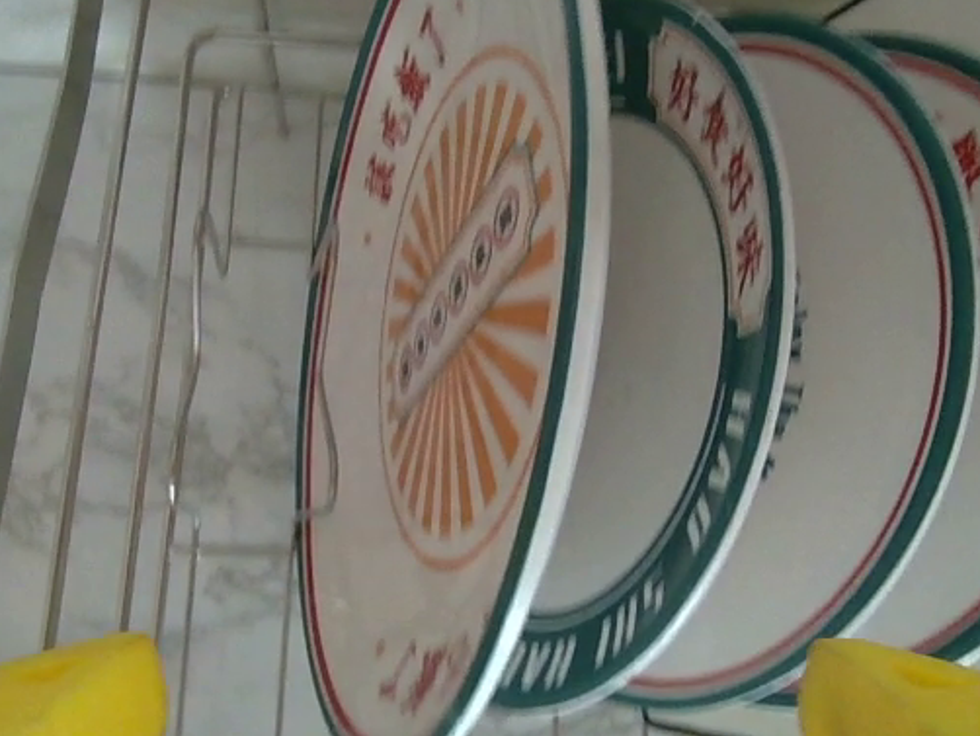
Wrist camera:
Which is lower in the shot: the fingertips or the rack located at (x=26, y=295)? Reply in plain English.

The fingertips are lower in the shot.

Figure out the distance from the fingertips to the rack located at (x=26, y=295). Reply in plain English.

It measures 15.3 cm.

